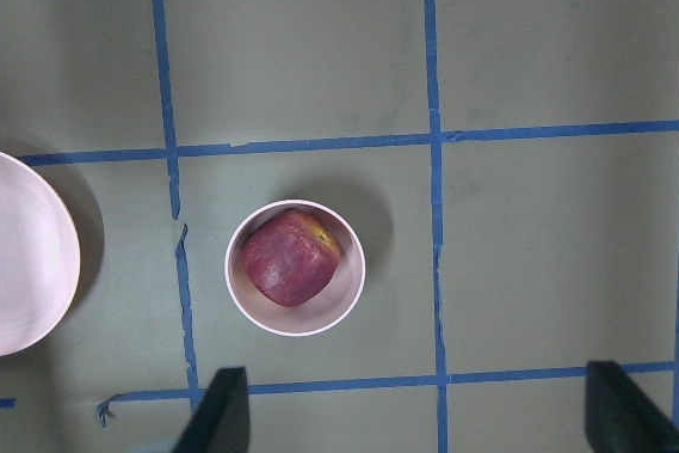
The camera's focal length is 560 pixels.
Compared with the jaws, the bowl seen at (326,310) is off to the left.
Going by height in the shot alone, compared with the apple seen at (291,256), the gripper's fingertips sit lower.
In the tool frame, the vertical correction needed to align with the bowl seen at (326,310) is 10.5cm down.
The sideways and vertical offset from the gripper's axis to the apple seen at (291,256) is 8.3cm to the left and 4.8cm down.
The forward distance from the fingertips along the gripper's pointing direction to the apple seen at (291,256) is 32.0cm.
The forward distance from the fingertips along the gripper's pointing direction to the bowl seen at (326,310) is 34.3cm.
